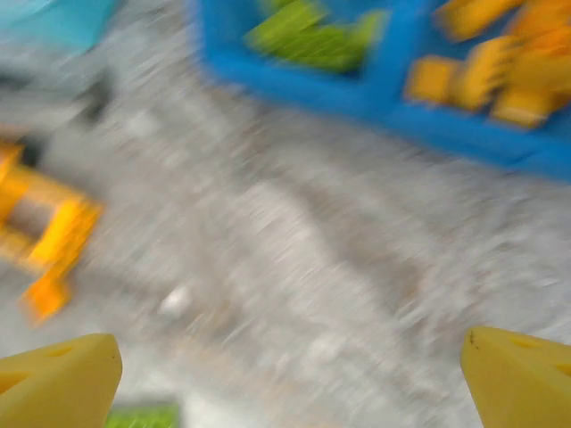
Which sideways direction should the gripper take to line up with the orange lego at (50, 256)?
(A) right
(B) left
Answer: B
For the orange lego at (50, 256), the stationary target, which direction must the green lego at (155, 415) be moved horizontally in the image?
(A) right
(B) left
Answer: B
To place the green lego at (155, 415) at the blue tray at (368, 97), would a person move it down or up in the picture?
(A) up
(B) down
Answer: A
